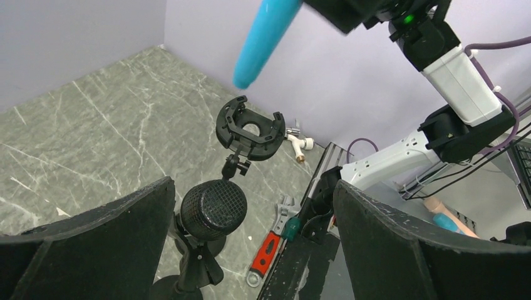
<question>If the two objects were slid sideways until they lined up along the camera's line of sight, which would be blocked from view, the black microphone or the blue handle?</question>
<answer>the blue handle</answer>
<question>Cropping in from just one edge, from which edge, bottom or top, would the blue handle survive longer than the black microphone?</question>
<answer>bottom</answer>
